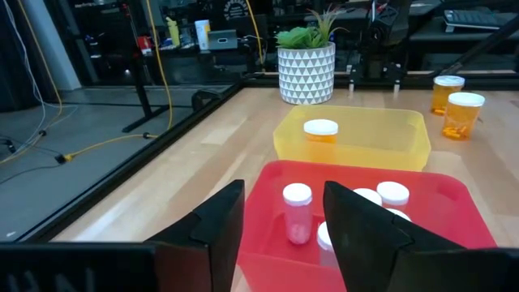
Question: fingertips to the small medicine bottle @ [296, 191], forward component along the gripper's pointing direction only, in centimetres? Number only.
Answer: 12.2

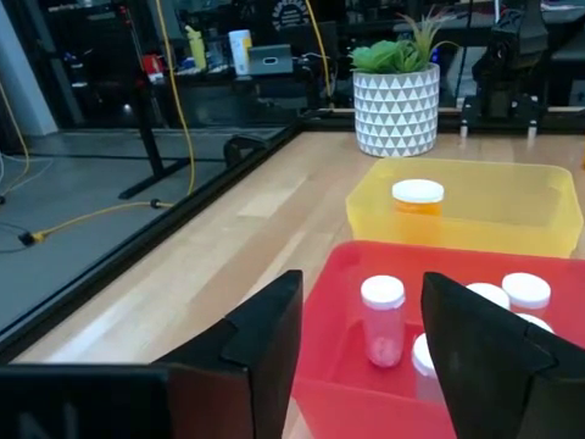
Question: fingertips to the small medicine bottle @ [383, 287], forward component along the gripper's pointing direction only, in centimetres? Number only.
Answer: 12.1

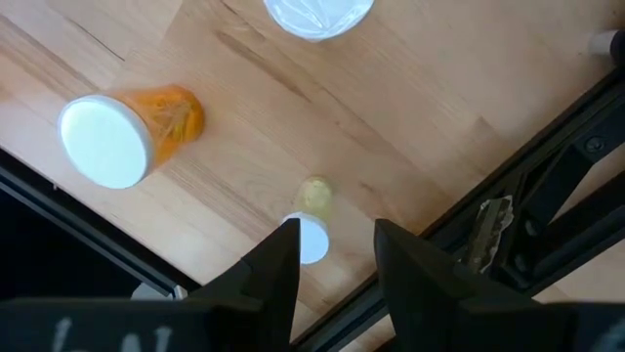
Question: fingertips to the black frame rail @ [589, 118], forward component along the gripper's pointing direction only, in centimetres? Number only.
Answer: 6.6

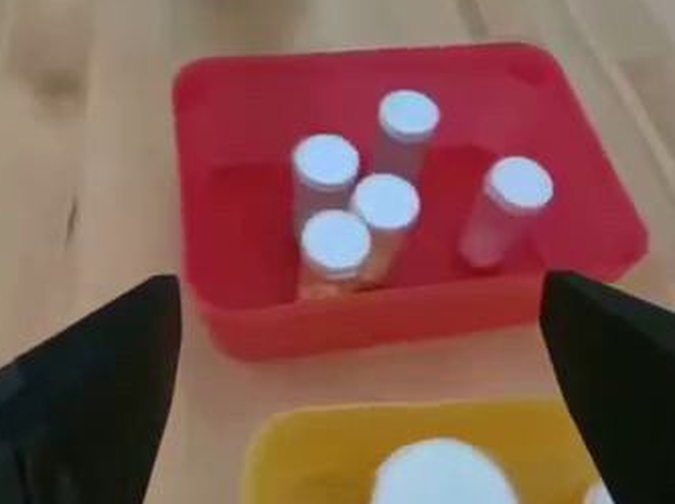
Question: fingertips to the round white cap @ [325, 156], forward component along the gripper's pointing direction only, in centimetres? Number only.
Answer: 17.0

